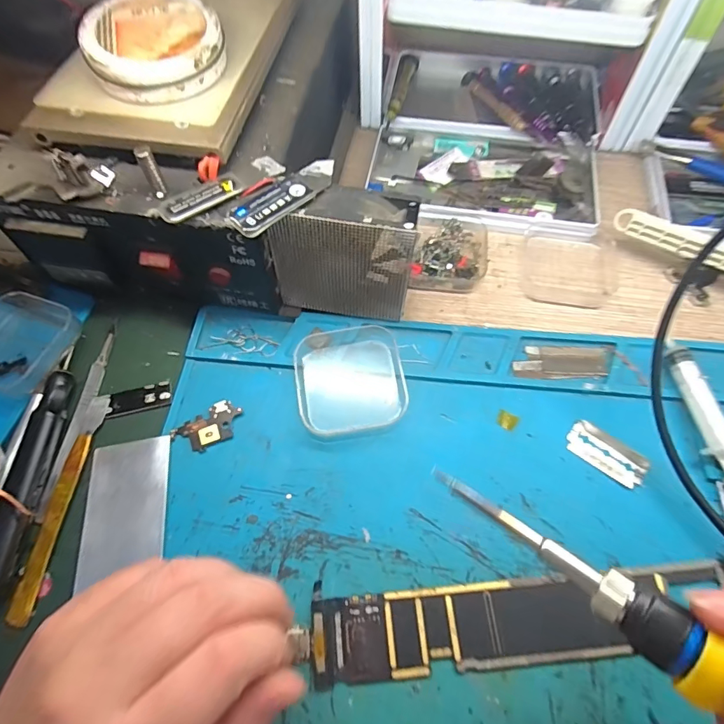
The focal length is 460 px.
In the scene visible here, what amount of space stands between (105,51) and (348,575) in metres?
0.298

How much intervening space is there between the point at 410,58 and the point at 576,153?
0.178 meters

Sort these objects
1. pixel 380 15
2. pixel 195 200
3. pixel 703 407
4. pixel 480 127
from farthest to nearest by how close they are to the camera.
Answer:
pixel 480 127 > pixel 380 15 > pixel 703 407 > pixel 195 200

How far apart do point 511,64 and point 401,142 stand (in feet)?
0.450

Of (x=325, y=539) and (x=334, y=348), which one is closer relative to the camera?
(x=325, y=539)

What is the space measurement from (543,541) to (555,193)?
0.981 feet

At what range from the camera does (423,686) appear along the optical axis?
212mm

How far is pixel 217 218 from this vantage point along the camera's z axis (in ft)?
0.786

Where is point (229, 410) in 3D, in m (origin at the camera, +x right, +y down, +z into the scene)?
(-0.079, 0.029, 0.276)

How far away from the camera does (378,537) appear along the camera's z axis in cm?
24.3

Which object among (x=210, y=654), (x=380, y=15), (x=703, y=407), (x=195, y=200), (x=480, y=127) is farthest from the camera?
(x=480, y=127)

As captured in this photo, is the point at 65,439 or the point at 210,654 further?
the point at 65,439

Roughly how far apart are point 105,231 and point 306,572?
0.215 meters

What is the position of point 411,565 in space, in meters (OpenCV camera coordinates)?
(0.025, 0.105, 0.237)

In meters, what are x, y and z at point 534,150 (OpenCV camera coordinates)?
(0.144, -0.177, 0.386)

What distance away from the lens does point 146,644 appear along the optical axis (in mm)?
159

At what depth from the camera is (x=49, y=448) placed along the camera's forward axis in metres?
0.263

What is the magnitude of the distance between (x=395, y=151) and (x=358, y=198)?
0.176 m

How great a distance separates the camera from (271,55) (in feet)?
0.952

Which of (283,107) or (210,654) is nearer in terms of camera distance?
(210,654)

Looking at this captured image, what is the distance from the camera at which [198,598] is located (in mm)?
168

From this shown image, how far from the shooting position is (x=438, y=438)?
270 millimetres

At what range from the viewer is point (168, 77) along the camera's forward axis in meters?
0.243
